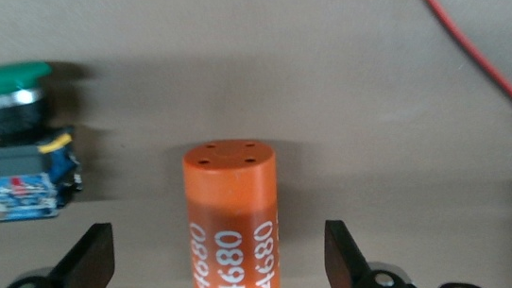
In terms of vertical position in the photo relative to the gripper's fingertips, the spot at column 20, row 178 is further up.
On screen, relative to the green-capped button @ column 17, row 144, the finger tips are lower.
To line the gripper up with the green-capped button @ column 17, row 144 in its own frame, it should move 100 millimeters left and 35 millimeters up.
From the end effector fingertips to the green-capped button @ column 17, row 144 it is 108 millimeters.
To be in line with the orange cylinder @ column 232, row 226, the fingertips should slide 6 millimeters right.
